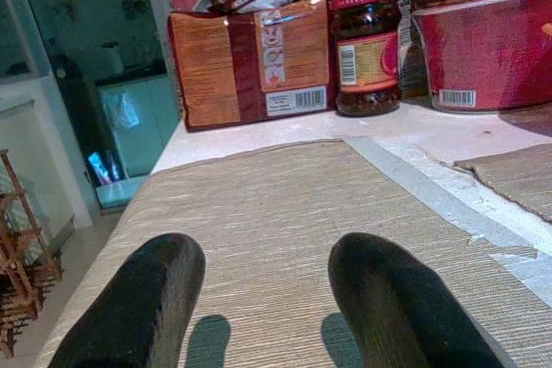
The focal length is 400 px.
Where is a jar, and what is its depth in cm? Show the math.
Pixel: (366, 19)
Endpoints: (336, 50), (397, 50)
Apparent span = 397 - 336 = 61 px
Real span ≈ 5.6 cm
Distance from the camera = focal length * real span / apparent span = 400 * 5.6 / 61 = 36.7 cm
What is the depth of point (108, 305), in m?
0.071
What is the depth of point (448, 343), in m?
0.061
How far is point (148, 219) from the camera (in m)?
0.261
